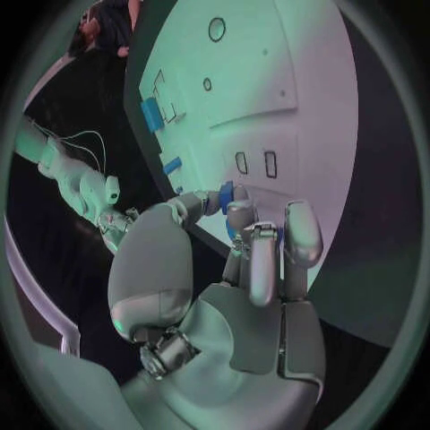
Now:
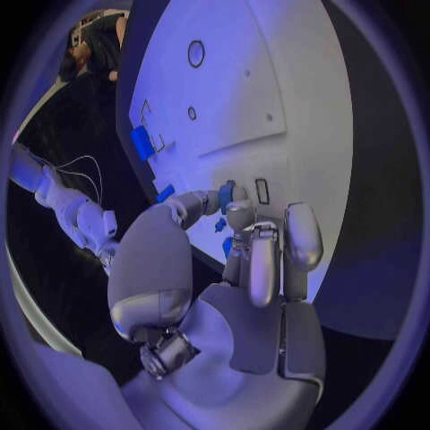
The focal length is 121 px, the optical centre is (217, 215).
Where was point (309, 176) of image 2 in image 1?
[316, 153]
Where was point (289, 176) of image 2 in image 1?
[297, 152]
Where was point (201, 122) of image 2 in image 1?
[215, 93]
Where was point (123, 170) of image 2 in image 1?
[128, 144]
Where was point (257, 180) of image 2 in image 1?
[266, 153]
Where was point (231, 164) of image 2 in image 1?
[242, 136]
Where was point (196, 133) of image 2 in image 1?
[210, 104]
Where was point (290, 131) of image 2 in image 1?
[300, 108]
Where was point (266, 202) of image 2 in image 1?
[274, 175]
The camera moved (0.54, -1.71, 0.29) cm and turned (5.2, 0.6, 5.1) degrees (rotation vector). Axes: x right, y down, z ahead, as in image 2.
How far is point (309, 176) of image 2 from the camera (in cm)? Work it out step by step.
Match in image 1: (316, 153)
Lens distortion: too large to triangulate
Depth ≈ 8.2 cm
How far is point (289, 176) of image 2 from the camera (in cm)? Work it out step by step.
Match in image 1: (297, 152)
Lens distortion: too large to triangulate
Depth ≈ 9.4 cm
